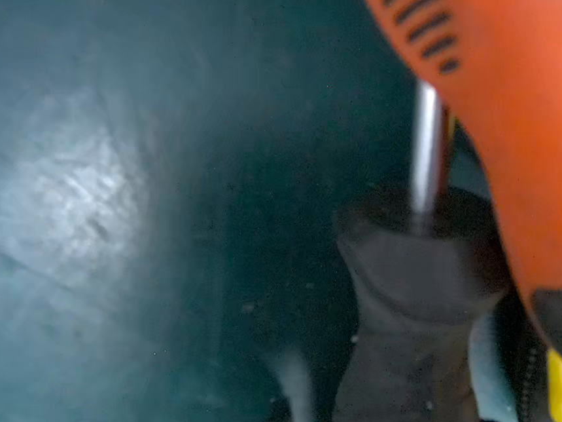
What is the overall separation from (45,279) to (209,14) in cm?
4.9

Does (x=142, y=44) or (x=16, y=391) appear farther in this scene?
(x=16, y=391)

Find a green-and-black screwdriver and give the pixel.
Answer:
(404, 334)

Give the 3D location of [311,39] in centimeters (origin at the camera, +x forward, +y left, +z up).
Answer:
(6.9, -0.5, 2.5)

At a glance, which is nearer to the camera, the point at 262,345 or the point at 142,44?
the point at 142,44

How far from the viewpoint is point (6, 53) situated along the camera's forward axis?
0.232ft

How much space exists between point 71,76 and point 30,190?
18 mm

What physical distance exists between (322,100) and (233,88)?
1.4cm

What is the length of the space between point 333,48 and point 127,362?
0.065m

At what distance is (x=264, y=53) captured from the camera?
2.76 inches

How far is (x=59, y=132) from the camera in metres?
0.075

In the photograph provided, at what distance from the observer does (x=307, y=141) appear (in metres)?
0.075

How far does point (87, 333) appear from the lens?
0.088 meters

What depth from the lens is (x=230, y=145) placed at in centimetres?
7.5

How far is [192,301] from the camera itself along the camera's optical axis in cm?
8.6

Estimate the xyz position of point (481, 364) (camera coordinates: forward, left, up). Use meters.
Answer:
(0.093, -0.046, -0.033)

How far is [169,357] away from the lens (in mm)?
91
